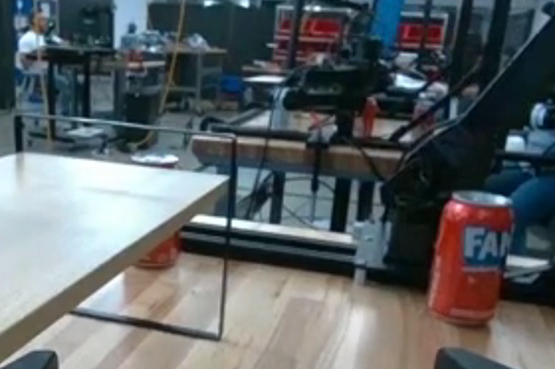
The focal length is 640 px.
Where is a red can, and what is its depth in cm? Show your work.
Pixel: (474, 235)
Opposite edges: (456, 323), (484, 193)
Span in pixels = sqrt((484 - 456)**2 + (323 - 193)**2) = 133 px
True span ~ 13.0 cm
Distance = focal length * true span / span in pixels = 640 * 13.0 / 133 = 62.6 cm
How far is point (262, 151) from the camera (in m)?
1.761
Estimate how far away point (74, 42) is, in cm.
427.9
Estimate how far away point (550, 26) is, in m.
0.580
